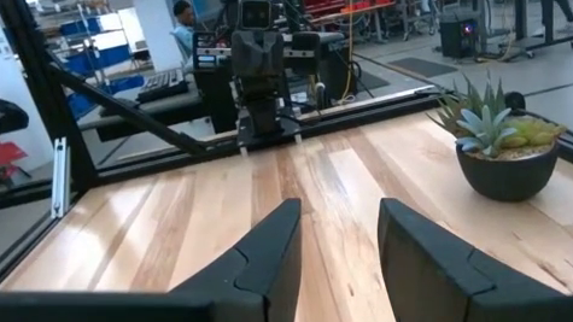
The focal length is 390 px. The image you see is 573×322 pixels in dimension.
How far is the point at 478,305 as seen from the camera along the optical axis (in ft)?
0.183

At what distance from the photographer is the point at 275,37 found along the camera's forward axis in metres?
0.554

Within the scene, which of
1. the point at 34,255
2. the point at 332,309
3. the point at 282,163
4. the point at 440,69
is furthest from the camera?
the point at 440,69

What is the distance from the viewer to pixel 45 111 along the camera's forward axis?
71.8 centimetres

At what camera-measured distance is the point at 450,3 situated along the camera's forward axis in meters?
4.176

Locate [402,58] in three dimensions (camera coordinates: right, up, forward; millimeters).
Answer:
(1313, 1158, 4327)

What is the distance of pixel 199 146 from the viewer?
0.781 meters

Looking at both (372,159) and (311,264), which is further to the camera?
(372,159)

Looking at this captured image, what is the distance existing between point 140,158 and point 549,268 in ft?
2.398

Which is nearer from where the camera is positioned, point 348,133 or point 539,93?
point 348,133

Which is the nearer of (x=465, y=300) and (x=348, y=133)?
(x=465, y=300)

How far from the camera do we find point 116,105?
747 mm

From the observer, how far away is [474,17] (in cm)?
409.2

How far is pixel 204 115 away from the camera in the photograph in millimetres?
1127

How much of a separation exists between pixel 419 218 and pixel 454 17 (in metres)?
4.732

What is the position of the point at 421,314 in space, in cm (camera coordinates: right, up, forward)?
(2.6, -3.0, 7.5)

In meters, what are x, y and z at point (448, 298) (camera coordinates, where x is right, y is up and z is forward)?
(0.027, -0.023, 0.064)

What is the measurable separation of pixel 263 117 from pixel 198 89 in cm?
41.2

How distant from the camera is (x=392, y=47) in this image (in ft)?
14.899

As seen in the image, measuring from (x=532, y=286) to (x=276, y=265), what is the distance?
0.041m

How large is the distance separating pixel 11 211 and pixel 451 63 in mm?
4109

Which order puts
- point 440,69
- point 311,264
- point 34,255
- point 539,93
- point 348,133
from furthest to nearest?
point 440,69
point 539,93
point 348,133
point 34,255
point 311,264

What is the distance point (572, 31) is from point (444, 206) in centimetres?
473.3
